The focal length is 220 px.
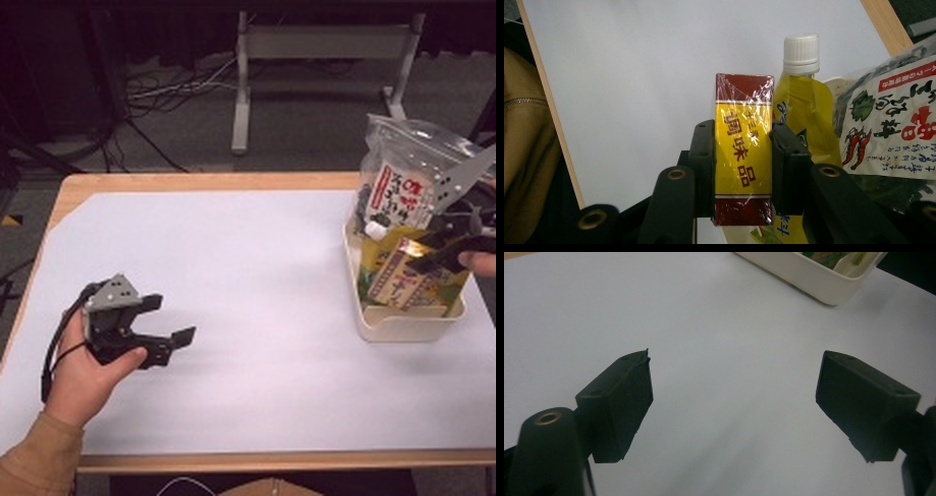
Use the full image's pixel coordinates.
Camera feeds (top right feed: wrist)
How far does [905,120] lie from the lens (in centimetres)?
17.0

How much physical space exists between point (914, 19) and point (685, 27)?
152.4 cm

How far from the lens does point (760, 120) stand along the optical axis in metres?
0.09

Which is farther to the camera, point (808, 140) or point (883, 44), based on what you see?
point (883, 44)

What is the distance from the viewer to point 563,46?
31.4cm

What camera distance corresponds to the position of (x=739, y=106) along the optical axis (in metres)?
0.09

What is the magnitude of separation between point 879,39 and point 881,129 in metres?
0.27

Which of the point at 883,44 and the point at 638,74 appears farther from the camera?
the point at 883,44

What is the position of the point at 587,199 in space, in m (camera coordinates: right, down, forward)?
(-0.169, 0.098, 0.280)

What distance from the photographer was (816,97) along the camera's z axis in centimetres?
11.9

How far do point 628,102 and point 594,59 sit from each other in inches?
3.18

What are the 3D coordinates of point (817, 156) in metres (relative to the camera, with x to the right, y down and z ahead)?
(0.055, 0.019, 0.125)

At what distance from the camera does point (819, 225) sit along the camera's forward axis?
65mm

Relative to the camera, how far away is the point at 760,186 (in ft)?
0.30

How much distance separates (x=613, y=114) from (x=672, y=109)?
8.0 centimetres

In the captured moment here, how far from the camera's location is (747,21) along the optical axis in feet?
1.15

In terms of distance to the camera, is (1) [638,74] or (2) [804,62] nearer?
(2) [804,62]

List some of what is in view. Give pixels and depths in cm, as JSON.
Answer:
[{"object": "white screw cap", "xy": [801, 54], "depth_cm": 12.4}]
